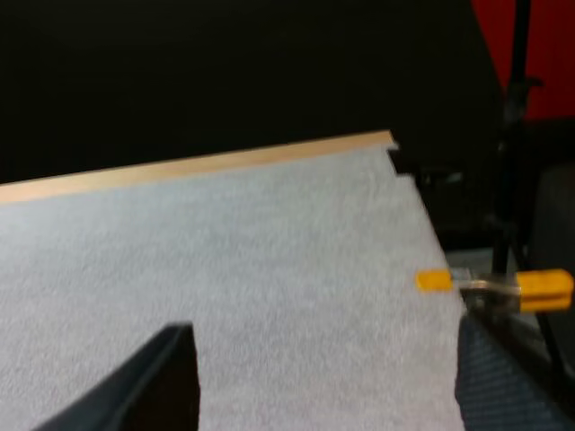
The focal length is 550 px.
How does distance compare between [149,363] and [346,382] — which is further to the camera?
[346,382]

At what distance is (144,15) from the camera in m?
0.958

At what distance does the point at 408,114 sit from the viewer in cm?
93.9

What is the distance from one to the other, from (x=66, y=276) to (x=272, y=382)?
288 millimetres

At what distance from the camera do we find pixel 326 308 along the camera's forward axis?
498 mm

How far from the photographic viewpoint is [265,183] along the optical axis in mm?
671

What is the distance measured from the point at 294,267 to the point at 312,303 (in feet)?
0.175

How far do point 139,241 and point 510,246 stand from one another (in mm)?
714

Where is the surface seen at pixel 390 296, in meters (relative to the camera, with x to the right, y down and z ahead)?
(0.087, 0.066, 0.499)

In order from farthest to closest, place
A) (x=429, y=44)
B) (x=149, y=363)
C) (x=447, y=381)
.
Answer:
(x=429, y=44) > (x=447, y=381) > (x=149, y=363)

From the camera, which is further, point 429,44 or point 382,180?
point 429,44

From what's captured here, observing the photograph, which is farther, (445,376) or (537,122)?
(537,122)

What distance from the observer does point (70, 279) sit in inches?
23.42

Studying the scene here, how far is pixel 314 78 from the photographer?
0.996 meters

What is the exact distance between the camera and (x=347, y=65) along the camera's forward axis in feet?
3.231

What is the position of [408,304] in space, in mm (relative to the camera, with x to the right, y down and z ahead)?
(102, 72, 489)

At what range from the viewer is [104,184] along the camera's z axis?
28.81 inches

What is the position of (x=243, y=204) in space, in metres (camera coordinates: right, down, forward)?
(-0.059, -0.023, 0.643)

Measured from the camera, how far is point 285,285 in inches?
20.79

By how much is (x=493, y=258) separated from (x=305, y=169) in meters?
0.560

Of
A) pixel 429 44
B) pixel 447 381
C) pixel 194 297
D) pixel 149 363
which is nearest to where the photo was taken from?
pixel 149 363

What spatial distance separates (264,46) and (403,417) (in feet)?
2.427

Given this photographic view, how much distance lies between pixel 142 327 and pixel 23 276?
0.633 ft
